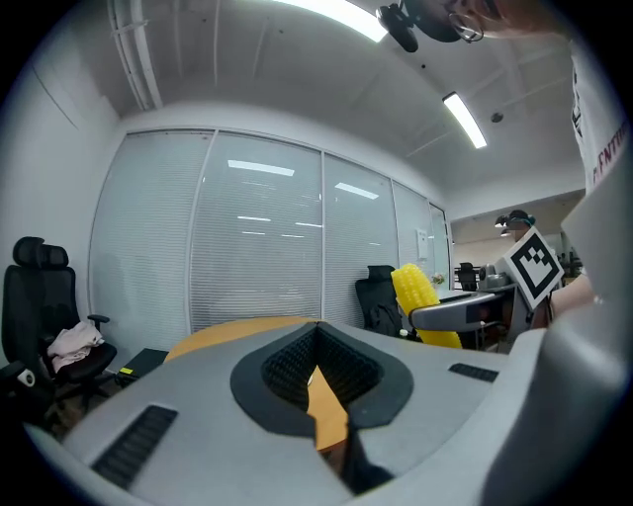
* **the corn cob at column 422, row 302 observed depth:** 0.15 metres
* **the point at column 362, row 173 depth value:** 1.64 metres
* **the point at column 380, row 227 range from camera:** 1.64 metres
* **camera-nearest of the point at column 209, row 333 and the point at column 372, row 194:** The point at column 209, row 333
